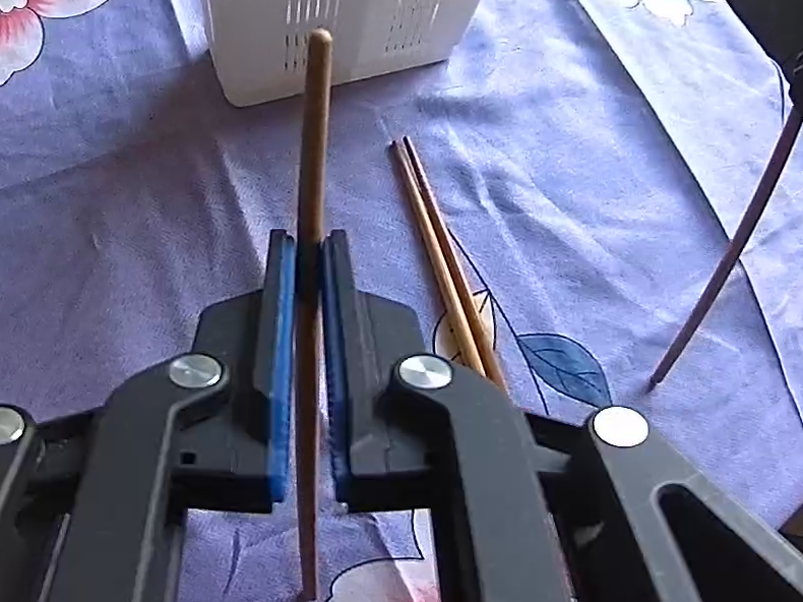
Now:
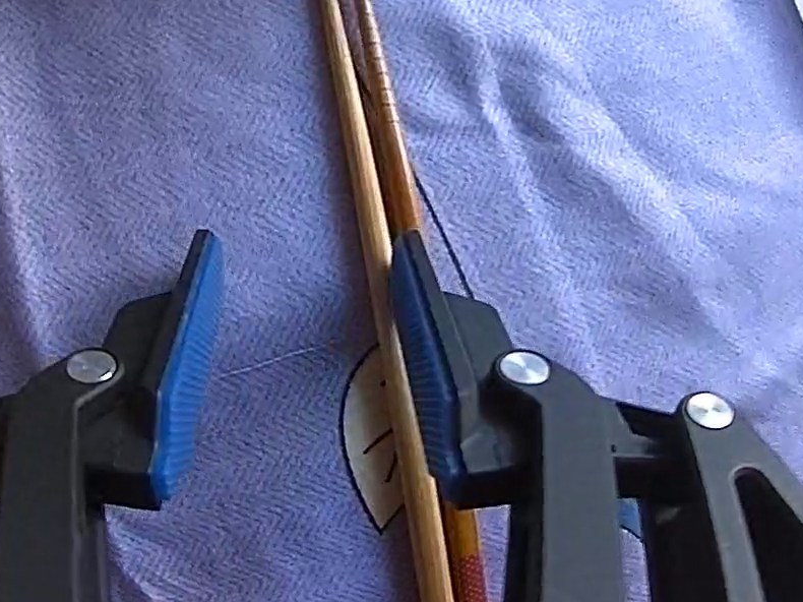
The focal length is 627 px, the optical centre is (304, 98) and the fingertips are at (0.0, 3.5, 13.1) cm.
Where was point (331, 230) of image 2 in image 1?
[418, 263]
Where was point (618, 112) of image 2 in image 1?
[550, 195]
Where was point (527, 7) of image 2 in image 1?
[497, 150]
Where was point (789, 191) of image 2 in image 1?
[663, 222]
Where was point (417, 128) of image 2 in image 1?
[449, 213]
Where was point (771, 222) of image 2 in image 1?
[653, 239]
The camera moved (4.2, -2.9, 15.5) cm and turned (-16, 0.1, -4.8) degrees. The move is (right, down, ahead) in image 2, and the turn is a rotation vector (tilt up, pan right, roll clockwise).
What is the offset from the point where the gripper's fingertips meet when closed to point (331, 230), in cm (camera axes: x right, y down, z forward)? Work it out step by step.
Match in image 1: (418, 263)
Lens distortion: small
Corrected for the turn = (418, 263) rotated by (16, -0.1, 4.8) degrees = (406, 93)
Disparity in y = 93 − 230 = -137 px
Pixels from centre = 93 − 98 = -5 px
Depth = (focal length × move down − pixels from centre × move ahead) / disparity = (627 × (-2.9) − (-5) × 15.5) / (-137) = (-1818.3 − (-77.5)) / (-137) = -1740.8 / (-137) = 12.7 cm
Right of the camera = (x − centre x) × depth / focal length = (331 − 304) × 12.7 / 627 = 0.5 cm
Down from the camera = (y − centre y) × depth / focal length = (230 − 98) × 12.7 / 627 = 2.7 cm
Offset = (right, down, depth) − fingertips = (0.5, 2.7, 12.7) − (0.0, 3.5, 13.1) = (0.5, -0.8, -0.4) cm
Between the fingers? yes
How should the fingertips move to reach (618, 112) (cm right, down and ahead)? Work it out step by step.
Match in image 1: (550, 195)
Lens distortion: too large to triangulate
Estimated depth ≈ 14.9 cm
Right of the camera ≈ 8.2 cm
Down from the camera ≈ 0.4 cm
Offset = (right, down, depth) − fingertips = (8.2, 0.4, 14.9) − (0.0, 3.5, 13.1) = (8.2, -3.1, 1.8) cm
Between the fingers? no
